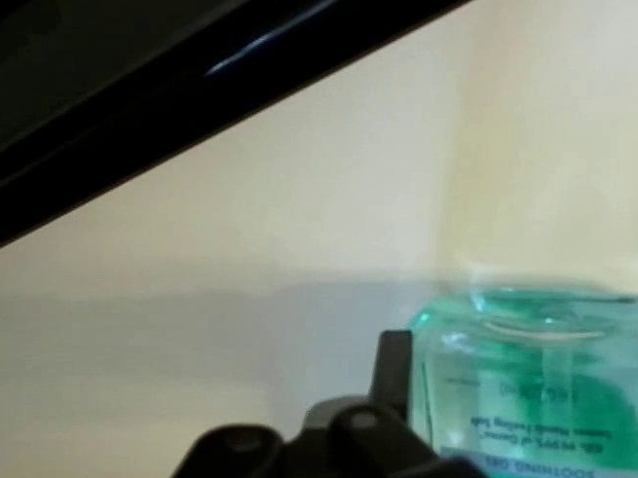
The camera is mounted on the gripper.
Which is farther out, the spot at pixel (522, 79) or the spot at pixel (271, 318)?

the spot at pixel (271, 318)

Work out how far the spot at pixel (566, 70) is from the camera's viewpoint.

~0.168 m

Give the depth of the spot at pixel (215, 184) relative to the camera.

~0.211 m

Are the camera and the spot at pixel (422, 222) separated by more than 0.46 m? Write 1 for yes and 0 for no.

0

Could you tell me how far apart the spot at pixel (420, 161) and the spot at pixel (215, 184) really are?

~0.060 m

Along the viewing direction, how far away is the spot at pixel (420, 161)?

~0.187 m

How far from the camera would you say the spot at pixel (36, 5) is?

~0.177 m

